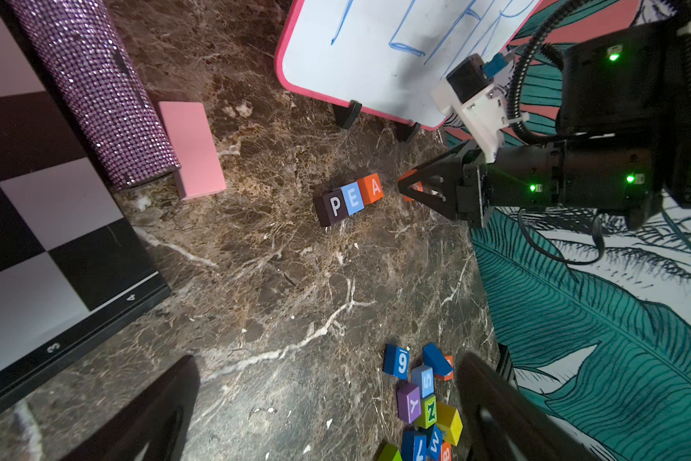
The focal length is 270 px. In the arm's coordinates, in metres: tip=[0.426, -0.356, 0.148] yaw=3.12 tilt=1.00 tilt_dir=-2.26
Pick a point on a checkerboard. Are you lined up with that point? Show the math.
Checkerboard: at (56, 274)
Where the gripper would land if lowered straight down: (201, 331)
Gap right in the picture: about -0.077 m
Gap up in the picture: about 0.031 m
Picture right, in the arm's axes = (cos(yaw), sin(yaw)) = (cos(3.12), sin(3.12)) = (-1.000, 0.022)
Picture up, in the arm's axes = (-sin(yaw), cos(yaw)) = (-0.022, -1.000)
Move = gap right * picture right + gap up * picture up = -0.077 * (-1.000, 0.022) + 0.031 * (-0.022, -1.000) = (0.076, -0.033) m
New position = tip + move = (0.426, -0.356) + (0.076, -0.033) = (0.502, -0.389) m
Distance to move = sqrt(0.076^2 + (-0.033)^2) = 0.083 m
Lined up (within 0.02 m)? 0.083 >= 0.02, so no
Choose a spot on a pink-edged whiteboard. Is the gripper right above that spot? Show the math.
Pink-edged whiteboard: at (371, 44)
Where the gripper would land if lowered straight down: (201, 331)
Gap right in the picture: about 0.097 m
Gap up in the picture: about 0.234 m
Picture right, in the arm's axes = (cos(yaw), sin(yaw)) = (cos(3.12), sin(3.12)) = (-1.000, 0.022)
Picture up, in the arm's axes = (-sin(yaw), cos(yaw)) = (-0.022, -1.000)
Move = gap right * picture right + gap up * picture up = 0.097 * (-1.000, 0.022) + 0.234 * (-0.022, -1.000) = (-0.102, -0.232) m
New position = tip + move = (0.426, -0.356) + (-0.102, -0.232) = (0.324, -0.588) m
Distance to move = sqrt((-0.102)^2 + (-0.232)^2) = 0.253 m
Lined up (within 0.02 m)? 0.253 >= 0.02, so no
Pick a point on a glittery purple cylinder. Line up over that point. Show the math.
Glittery purple cylinder: at (64, 18)
Where the gripper would land if lowered straight down: (201, 331)
Gap right in the picture: about -0.095 m
Gap up in the picture: about 0.143 m
Picture right, in the arm's axes = (cos(yaw), sin(yaw)) = (cos(3.12), sin(3.12)) = (-1.000, 0.022)
Picture up, in the arm's axes = (-sin(yaw), cos(yaw)) = (-0.022, -1.000)
Move = gap right * picture right + gap up * picture up = -0.095 * (-1.000, 0.022) + 0.143 * (-0.022, -1.000) = (0.092, -0.145) m
New position = tip + move = (0.426, -0.356) + (0.092, -0.145) = (0.518, -0.501) m
Distance to move = sqrt(0.092^2 + (-0.145)^2) = 0.172 m
Lined up before moving (within 0.02 m)? 0.172 >= 0.02, so no
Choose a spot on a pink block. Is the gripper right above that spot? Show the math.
Pink block: at (201, 179)
Where the gripper would land if lowered straight down: (201, 331)
Gap right in the picture: about -0.018 m
Gap up in the picture: about 0.095 m
Picture right, in the arm's axes = (cos(yaw), sin(yaw)) = (cos(3.12), sin(3.12)) = (-1.000, 0.022)
Picture up, in the arm's axes = (-sin(yaw), cos(yaw)) = (-0.022, -1.000)
Move = gap right * picture right + gap up * picture up = -0.018 * (-1.000, 0.022) + 0.095 * (-0.022, -1.000) = (0.016, -0.095) m
New position = tip + move = (0.426, -0.356) + (0.016, -0.095) = (0.442, -0.451) m
Distance to move = sqrt(0.016^2 + (-0.095)^2) = 0.096 m
Lined up (within 0.02 m)? 0.096 >= 0.02, so no
